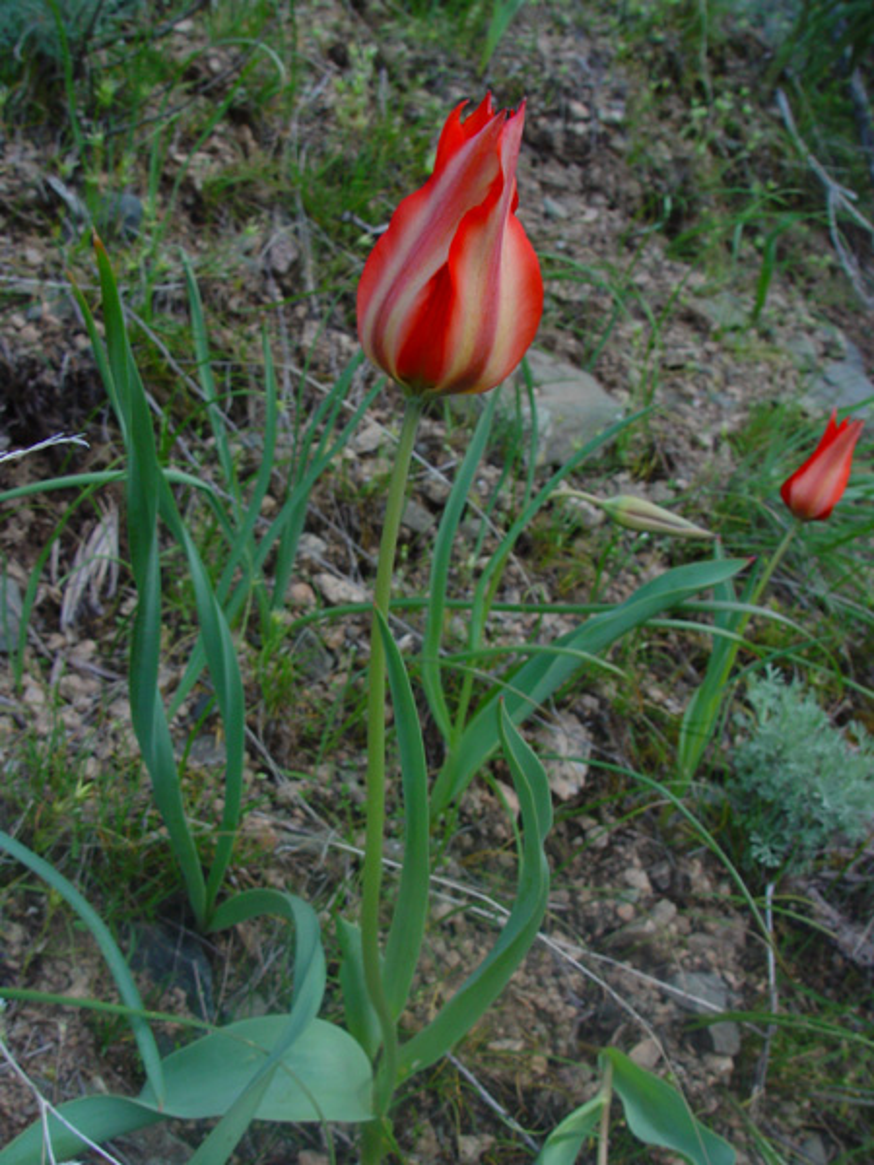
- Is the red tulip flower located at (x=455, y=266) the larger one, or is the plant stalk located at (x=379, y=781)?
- the plant stalk
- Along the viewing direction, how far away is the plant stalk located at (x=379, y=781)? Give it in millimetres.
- 294mm
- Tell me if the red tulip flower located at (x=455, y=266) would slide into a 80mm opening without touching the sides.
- yep
